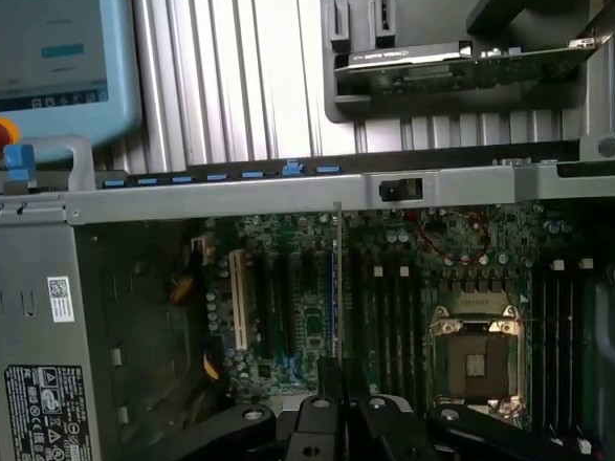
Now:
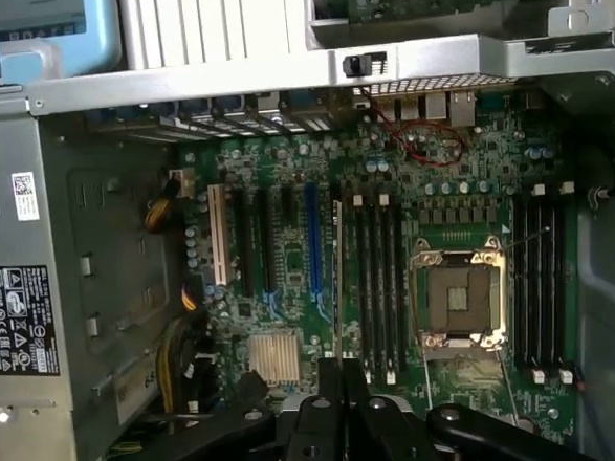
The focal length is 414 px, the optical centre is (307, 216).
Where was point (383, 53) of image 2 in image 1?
[419, 180]
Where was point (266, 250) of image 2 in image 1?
[286, 314]
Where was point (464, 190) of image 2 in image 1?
[483, 261]
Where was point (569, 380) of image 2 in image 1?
[588, 451]
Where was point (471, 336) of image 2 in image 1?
[489, 402]
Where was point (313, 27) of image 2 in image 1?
[336, 102]
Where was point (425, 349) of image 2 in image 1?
hidden
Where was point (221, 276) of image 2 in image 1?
[242, 340]
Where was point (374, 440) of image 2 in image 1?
on the gripper
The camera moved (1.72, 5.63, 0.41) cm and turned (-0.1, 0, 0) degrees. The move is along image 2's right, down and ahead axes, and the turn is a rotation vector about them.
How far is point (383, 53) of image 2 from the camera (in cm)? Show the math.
In image 1: (419, 180)
Lens distortion: small
With the camera's turn undone = (419, 180) rotated by (0.1, 0, 0) degrees = (419, 179)
Parallax in y = 179 - 53 = 126 px
Pixels from centre = 179 - 216 = -37 px
Depth = (focal length * move down - pixels from centre * move ahead) / parallax = (414 * 5.63 - (-37) * 0.41) / 126 = (2330.82 - (-15.17)) / 126 = 2345.99 / 126 = 18.6 cm
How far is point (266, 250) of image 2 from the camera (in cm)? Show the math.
In image 1: (286, 314)
Lens distortion: small
With the camera's turn undone = (286, 314) rotated by (0.1, 0, 0) degrees = (286, 313)
Parallax in y = 313 - 250 = 63 px
Pixels from centre = 313 - 216 = 97 px
Depth = (focal length * move down - pixels from centre * move ahead) / parallax = (414 * 5.63 - 97 * 0.41) / 63 = (2330.82 - 39.77) / 63 = 2291.05 / 63 = 36.4 cm
